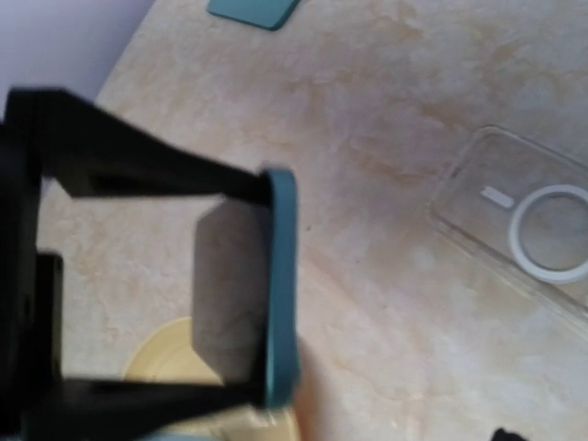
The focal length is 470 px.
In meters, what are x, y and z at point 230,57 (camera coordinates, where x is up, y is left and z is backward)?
(0.171, 0.062, -0.474)

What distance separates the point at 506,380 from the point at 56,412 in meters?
0.214

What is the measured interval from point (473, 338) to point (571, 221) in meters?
0.084

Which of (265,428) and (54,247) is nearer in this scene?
(265,428)

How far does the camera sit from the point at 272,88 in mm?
416

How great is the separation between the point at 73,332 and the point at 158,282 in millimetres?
155

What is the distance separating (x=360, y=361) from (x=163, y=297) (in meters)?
0.207

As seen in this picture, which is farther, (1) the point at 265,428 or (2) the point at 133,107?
(2) the point at 133,107

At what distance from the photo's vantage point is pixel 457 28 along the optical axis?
317 millimetres

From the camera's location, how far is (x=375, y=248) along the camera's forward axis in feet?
0.993

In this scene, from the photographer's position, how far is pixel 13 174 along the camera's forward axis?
0.417ft

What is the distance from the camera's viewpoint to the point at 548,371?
0.711 feet

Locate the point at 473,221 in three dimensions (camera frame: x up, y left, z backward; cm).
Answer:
(-0.1, -10.9, -26.8)

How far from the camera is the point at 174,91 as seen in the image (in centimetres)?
52.1

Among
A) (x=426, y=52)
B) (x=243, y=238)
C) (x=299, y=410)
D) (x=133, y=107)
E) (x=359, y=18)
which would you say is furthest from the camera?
(x=133, y=107)

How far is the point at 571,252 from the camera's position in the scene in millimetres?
228

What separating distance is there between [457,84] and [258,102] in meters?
0.187

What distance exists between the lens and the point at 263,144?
0.399 meters

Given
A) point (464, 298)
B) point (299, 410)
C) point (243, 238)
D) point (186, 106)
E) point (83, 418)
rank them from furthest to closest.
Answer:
point (186, 106)
point (299, 410)
point (464, 298)
point (243, 238)
point (83, 418)

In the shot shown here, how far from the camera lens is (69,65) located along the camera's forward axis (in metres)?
0.656

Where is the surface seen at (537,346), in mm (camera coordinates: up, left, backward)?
(-66, -130, -224)

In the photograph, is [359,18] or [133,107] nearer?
[359,18]

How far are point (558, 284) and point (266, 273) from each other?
0.179 meters
